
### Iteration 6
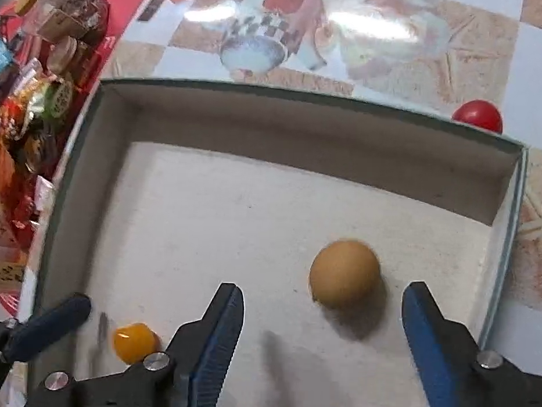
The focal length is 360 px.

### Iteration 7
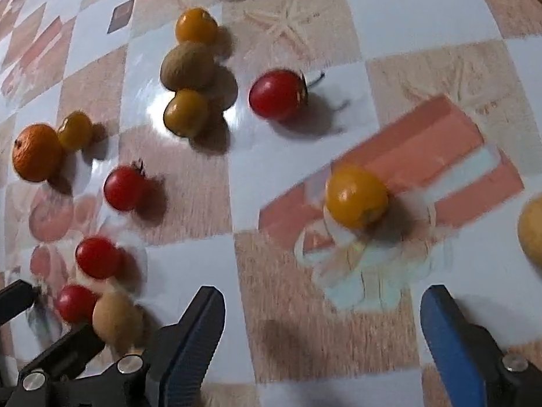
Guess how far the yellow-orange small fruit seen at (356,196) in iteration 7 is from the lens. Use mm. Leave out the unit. 119

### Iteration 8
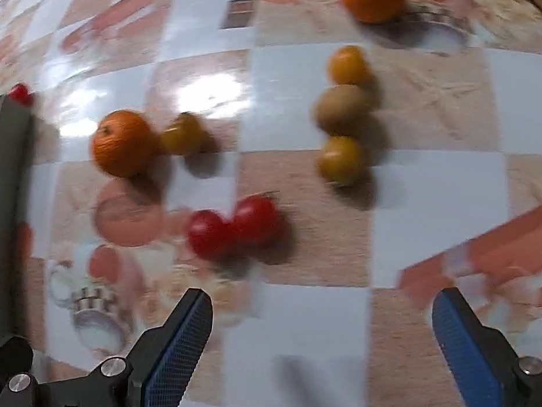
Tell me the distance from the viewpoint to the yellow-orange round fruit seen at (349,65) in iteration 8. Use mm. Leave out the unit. 158
